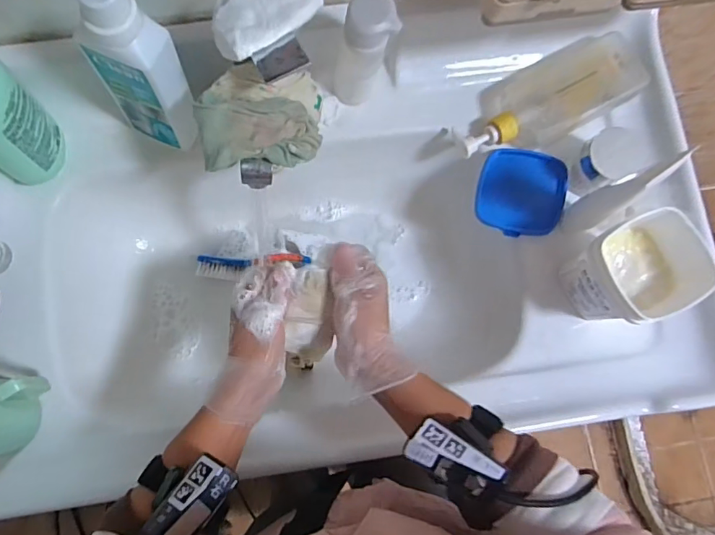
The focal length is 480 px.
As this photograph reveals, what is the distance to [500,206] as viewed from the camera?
0.586 meters

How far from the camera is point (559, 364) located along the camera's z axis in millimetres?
567

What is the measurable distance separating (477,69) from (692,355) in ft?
1.310

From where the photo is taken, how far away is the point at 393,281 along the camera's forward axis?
68.1cm

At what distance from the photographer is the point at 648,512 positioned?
1329 millimetres

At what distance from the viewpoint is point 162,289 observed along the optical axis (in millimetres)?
621

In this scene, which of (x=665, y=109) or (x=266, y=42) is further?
(x=665, y=109)

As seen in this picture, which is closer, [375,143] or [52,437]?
[52,437]

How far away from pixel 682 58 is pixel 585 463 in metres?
1.011

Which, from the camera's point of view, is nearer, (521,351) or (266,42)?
(266,42)

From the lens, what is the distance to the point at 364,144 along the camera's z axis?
61.5 centimetres

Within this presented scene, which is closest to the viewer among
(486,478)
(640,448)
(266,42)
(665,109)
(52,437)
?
(486,478)

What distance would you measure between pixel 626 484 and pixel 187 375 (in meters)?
1.293

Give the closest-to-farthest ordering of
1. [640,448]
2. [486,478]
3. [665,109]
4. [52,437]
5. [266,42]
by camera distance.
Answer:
[486,478], [266,42], [52,437], [665,109], [640,448]

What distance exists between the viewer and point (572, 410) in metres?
0.529

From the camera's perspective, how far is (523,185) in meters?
0.588

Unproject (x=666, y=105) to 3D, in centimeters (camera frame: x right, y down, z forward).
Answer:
(33.0, -17.2, 58.7)

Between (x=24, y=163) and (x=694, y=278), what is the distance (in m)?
0.664

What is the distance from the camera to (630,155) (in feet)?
1.981

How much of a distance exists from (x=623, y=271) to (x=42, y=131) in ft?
1.998

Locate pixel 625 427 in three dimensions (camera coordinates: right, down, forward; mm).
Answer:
(721, 445, 1381)

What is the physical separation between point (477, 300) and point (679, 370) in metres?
0.219

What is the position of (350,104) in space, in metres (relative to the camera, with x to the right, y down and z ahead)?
(-0.013, -0.190, 0.595)
